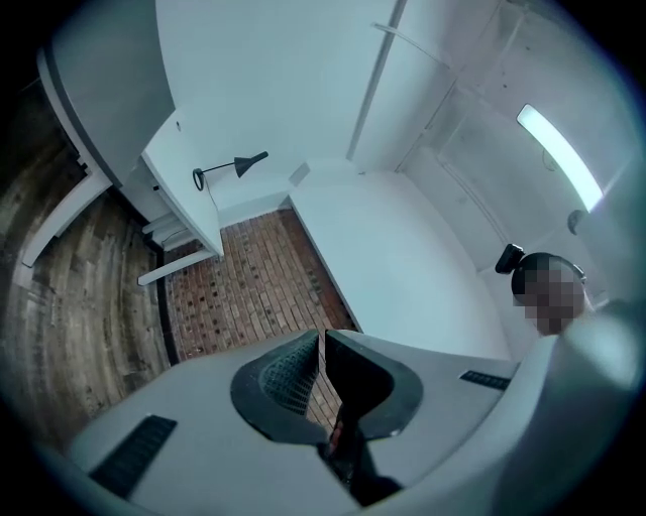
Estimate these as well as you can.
How far back from the lens is pixel 384,226? -> Around 1308 millimeters.
Range to pixel 234,216? -> Depth: 1185 millimeters.
How far is pixel 391,261 from me, looking through this camera? -> 1155 millimeters or so.
How much distance separates the camera from pixel 400,264? -> Its depth is about 1159 millimeters.
Who's farther from the camera here, pixel 364,209 or pixel 427,303? -> pixel 364,209
what is distance of pixel 206,274 to the camera -> Pixel 206,274 sits about 996 millimeters away.
